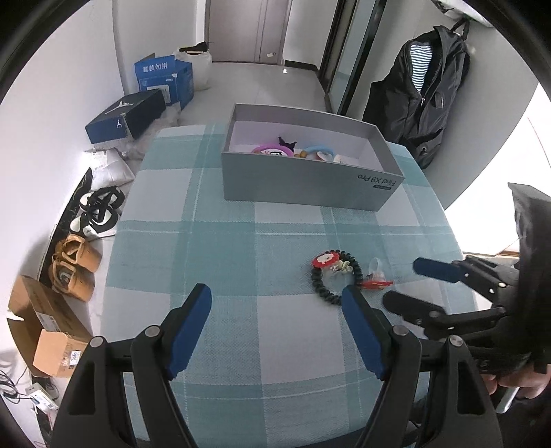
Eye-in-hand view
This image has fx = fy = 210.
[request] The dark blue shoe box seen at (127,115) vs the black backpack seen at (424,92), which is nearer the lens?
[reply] The black backpack sits closer.
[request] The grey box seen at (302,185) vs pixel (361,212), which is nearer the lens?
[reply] The grey box seen at (302,185) sits closer.
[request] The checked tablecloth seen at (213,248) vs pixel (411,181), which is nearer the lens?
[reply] The checked tablecloth seen at (213,248) sits closer.
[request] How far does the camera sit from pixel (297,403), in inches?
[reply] Roughly 5.1in from the viewpoint.
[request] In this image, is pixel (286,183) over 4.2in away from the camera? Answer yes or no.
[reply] yes
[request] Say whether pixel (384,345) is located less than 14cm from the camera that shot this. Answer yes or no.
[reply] yes
